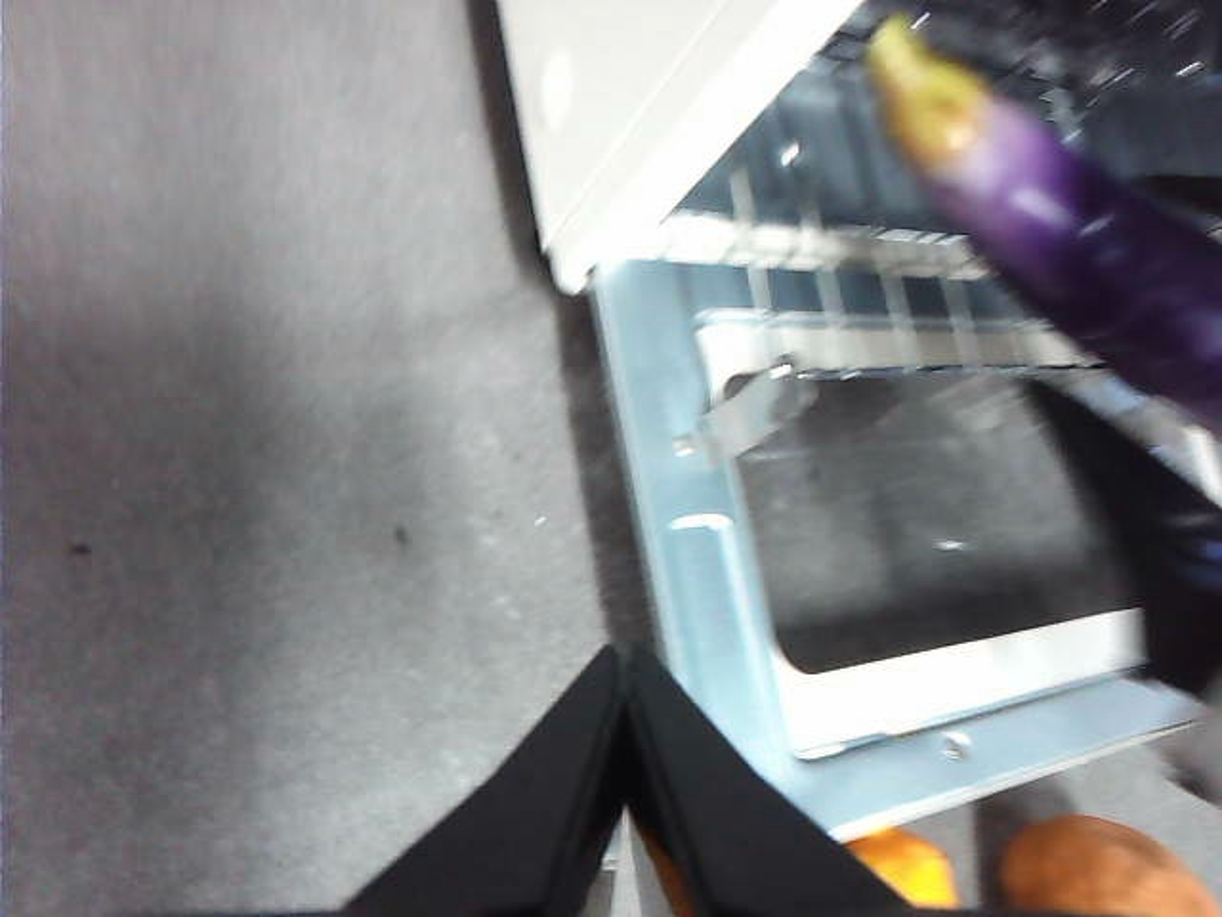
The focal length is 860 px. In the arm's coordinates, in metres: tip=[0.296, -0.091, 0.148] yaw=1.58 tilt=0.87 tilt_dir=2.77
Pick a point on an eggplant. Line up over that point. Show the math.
Eggplant: pixel (1104, 262)
Where the gripper would land: (435, 757)
Gap right in the image ≈ 0.117 m
Gap up in the image ≈ 0.101 m
Image right, in the arm's axes = (cos(yaw), sin(yaw)) = (cos(1.58), sin(1.58)) = (-0.009, 1.000)
Image up, in the arm's axes = (-sin(yaw), cos(yaw)) = (-1.000, -0.009)
Move = gap right * image right + gap up * image up = 0.117 * (-0.009, 1.000) + 0.101 * (-1.000, -0.009) = (-0.102, 0.116) m
Target = tip + move = (0.296, -0.091) + (-0.102, 0.116) = (0.194, 0.025) m
Distance to move = sqrt((-0.102)^2 + 0.116^2) = 0.154 m
Already lined up (within 0.02 m)? 0.154 >= 0.02, so no
